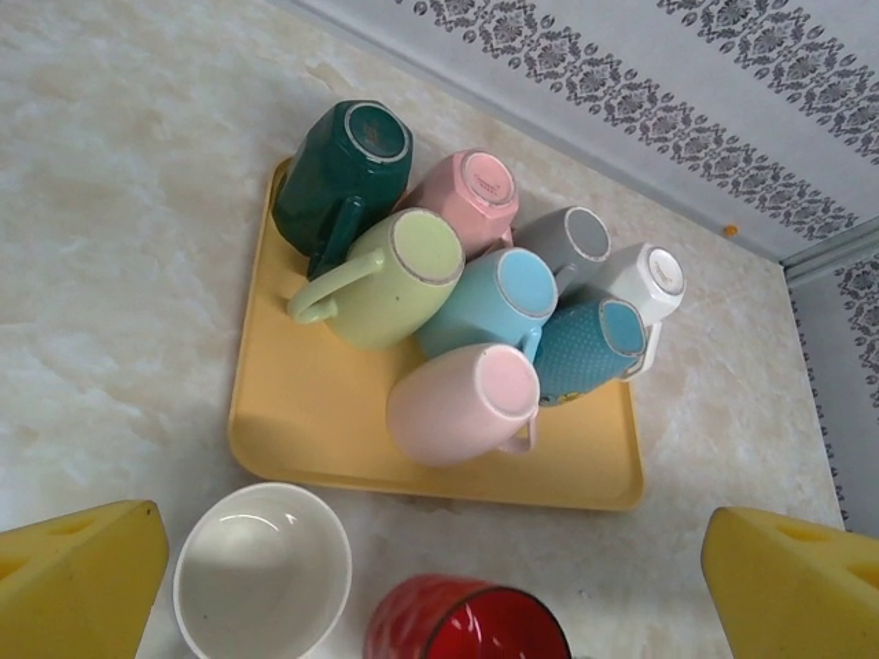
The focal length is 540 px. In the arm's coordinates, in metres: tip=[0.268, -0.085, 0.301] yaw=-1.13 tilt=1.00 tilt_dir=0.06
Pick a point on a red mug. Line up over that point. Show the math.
Red mug: at (437, 617)
Spot straight below the gripper: (187, 568)
Gap right in the picture ≈ 0.100 m
Gap up in the picture ≈ -0.022 m
Picture right, in the arm's axes = (cos(yaw), sin(yaw)) = (cos(-1.13), sin(-1.13)) = (0.427, -0.904)
Picture up, in the arm's axes = (-sin(yaw), cos(yaw)) = (0.904, 0.427)
Move = gap right × picture right + gap up × picture up = 0.100 × (0.427, -0.904) + (-0.022) × (0.904, 0.427) = (0.023, -0.100) m
New position = tip + move = (0.268, -0.085) + (0.023, -0.100) = (0.291, -0.185) m
Length of the move = √(0.023² + (-0.100)²) = 0.103 m
Lined up to begin with (within 0.02 m)? 0.103 ≥ 0.02, so no
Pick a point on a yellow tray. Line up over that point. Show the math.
Yellow tray: at (306, 415)
Spot straight below the gripper: (187, 568)
Gap right in the picture ≈ 0.061 m
Gap up in the picture ≈ 0.103 m
Picture right, in the arm's axes = (cos(yaw), sin(yaw)) = (cos(-1.13), sin(-1.13)) = (0.427, -0.904)
Picture up, in the arm's axes = (-sin(yaw), cos(yaw)) = (0.904, 0.427)
Move = gap right × picture right + gap up × picture up = 0.061 × (0.427, -0.904) + 0.103 × (0.904, 0.427) = (0.119, -0.011) m
New position = tip + move = (0.268, -0.085) + (0.119, -0.011) = (0.387, -0.096) m
Length of the move = √(0.119² + (-0.011)²) = 0.120 m
Lined up to begin with (within 0.02 m)? 0.120 ≥ 0.02, so no
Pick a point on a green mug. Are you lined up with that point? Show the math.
Green mug: at (346, 179)
Spot straight below the gripper: (187, 568)
Gap right in the picture ≈ 0.041 m
Gap up in the picture ≈ 0.236 m
Picture right, in the arm's axes = (cos(yaw), sin(yaw)) = (cos(-1.13), sin(-1.13)) = (0.427, -0.904)
Picture up, in the arm's axes = (-sin(yaw), cos(yaw)) = (0.904, 0.427)
Move = gap right × picture right + gap up × picture up = 0.041 × (0.427, -0.904) + 0.236 × (0.904, 0.427) = (0.231, 0.064) m
New position = tip + move = (0.268, -0.085) + (0.231, 0.064) = (0.499, -0.021) m
Length of the move = √(0.231² + 0.064²) = 0.240 m
Lined up (within 0.02 m)? 0.240 ≥ 0.02, so no
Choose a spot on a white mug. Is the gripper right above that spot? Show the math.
White mug: at (642, 275)
Spot straight below the gripper: (187, 568)
Gap right in the picture ≈ 0.302 m
Gap up in the picture ≈ 0.234 m
Picture right, in the arm's axes = (cos(yaw), sin(yaw)) = (cos(-1.13), sin(-1.13)) = (0.427, -0.904)
Picture up, in the arm's axes = (-sin(yaw), cos(yaw)) = (0.904, 0.427)
Move = gap right × picture right + gap up × picture up = 0.302 × (0.427, -0.904) + 0.234 × (0.904, 0.427) = (0.340, -0.173) m
New position = tip + move = (0.268, -0.085) + (0.340, -0.173) = (0.608, -0.258) m
Length of the move = √(0.340² + (-0.173)²) = 0.381 m
Lined up (within 0.02 m)? 0.381 ≥ 0.02, so no
